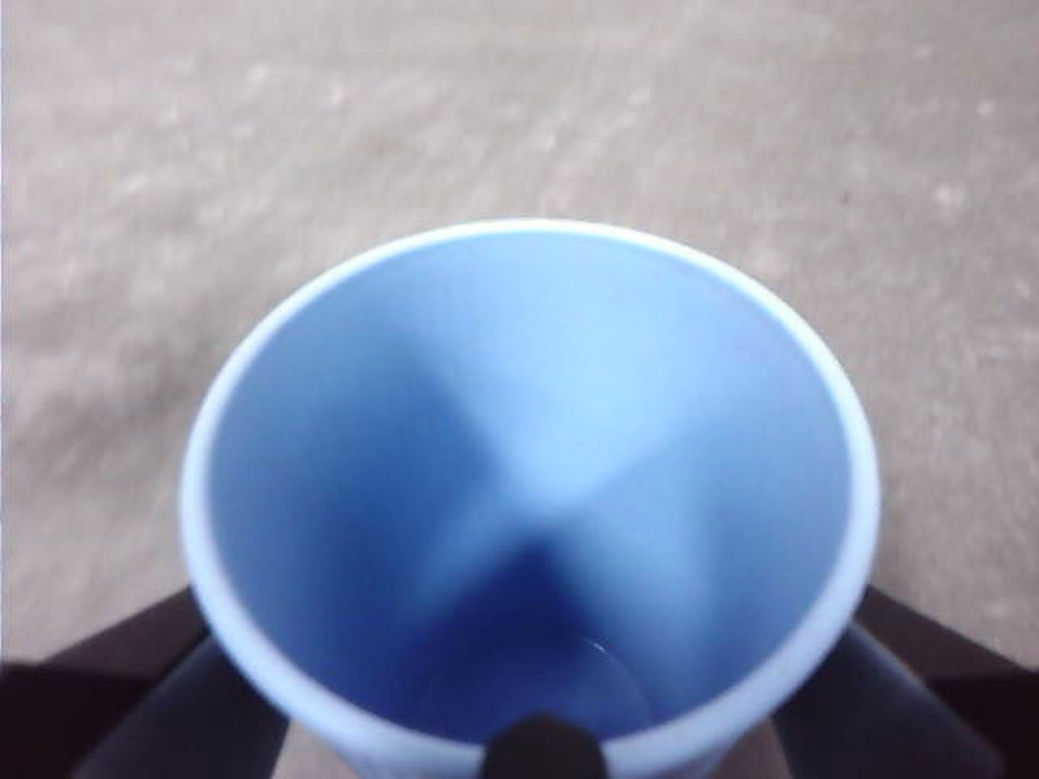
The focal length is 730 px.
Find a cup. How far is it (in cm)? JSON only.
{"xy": [528, 489], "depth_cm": 13.8}
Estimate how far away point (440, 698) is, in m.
0.149
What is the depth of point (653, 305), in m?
0.109
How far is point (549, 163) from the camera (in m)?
0.351
